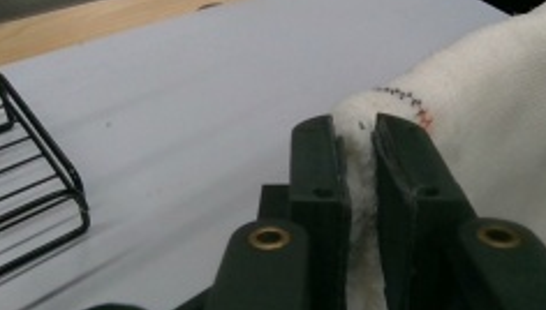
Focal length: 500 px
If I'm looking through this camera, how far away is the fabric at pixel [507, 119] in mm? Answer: 131
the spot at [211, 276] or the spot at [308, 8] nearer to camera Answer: spot at [211, 276]
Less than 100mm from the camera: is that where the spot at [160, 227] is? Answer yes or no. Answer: no
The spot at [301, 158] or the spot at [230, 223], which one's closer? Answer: spot at [301, 158]
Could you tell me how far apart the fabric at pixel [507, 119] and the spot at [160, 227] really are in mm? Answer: 213
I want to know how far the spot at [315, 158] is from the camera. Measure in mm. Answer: 88
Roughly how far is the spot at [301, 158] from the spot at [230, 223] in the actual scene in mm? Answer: 219
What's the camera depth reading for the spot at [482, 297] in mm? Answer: 60
